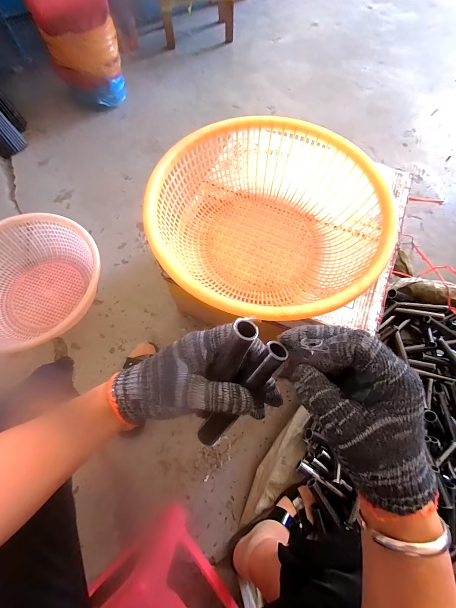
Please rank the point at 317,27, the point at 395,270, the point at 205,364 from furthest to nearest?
the point at 317,27, the point at 395,270, the point at 205,364

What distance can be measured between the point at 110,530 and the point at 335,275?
76.9 centimetres

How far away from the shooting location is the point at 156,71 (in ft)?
3.89

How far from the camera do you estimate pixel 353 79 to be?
115.8 cm

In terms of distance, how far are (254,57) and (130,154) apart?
2.505 feet

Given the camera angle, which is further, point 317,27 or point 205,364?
point 317,27

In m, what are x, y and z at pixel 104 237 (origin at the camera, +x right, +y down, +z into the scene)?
(-0.418, -0.226, 0.905)

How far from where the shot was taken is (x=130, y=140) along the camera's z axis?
1102 millimetres

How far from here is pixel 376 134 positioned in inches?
42.22

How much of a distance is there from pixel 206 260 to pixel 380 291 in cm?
34.5

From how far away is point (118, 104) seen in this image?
1121 mm

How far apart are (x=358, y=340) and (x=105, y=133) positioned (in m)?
1.31

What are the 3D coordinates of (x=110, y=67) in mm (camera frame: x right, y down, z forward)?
(-434, -875, 989)

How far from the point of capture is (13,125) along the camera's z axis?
3.363 feet

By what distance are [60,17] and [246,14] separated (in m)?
1.00

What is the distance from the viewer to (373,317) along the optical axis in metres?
0.50

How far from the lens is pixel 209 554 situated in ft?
1.94

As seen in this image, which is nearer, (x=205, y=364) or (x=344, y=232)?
(x=205, y=364)

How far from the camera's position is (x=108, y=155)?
1061mm

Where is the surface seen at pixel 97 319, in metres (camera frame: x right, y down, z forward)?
(-0.389, 0.046, 0.798)

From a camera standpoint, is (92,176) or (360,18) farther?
(360,18)

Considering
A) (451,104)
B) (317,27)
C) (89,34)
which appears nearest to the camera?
(89,34)

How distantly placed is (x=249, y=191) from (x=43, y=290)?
700mm
